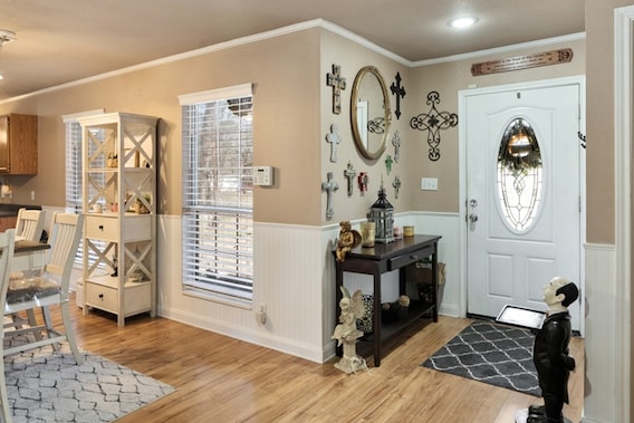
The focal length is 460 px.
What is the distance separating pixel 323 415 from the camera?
2.46 meters

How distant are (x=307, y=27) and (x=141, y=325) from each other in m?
2.84

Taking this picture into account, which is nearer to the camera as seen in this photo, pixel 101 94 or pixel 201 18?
pixel 201 18

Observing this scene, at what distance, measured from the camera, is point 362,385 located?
9.27 feet

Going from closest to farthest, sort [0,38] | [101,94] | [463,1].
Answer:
[463,1], [0,38], [101,94]

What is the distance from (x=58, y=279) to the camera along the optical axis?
18.8ft

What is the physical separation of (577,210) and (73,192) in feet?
17.1

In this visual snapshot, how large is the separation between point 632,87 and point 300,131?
196 cm

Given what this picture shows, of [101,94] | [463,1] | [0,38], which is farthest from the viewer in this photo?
[101,94]

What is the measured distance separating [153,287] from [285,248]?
1635mm

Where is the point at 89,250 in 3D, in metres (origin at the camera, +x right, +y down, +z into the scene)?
(-2.32, 0.40, 4.76)

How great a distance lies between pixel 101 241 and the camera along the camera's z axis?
183 inches

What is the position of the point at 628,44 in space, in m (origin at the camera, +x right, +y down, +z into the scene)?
(1.41, -0.76, 2.05)

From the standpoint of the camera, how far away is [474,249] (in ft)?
13.5

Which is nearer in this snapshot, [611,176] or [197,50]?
[611,176]

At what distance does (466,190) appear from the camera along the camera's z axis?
13.5 ft

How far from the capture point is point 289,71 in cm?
332

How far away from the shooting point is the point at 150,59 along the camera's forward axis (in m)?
4.23

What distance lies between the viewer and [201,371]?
10.0ft

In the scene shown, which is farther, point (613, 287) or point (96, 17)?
point (96, 17)

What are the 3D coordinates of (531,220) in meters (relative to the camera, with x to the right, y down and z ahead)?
(1.82, 0.08, 3.83)

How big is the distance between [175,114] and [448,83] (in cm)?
246

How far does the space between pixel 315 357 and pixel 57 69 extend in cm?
379
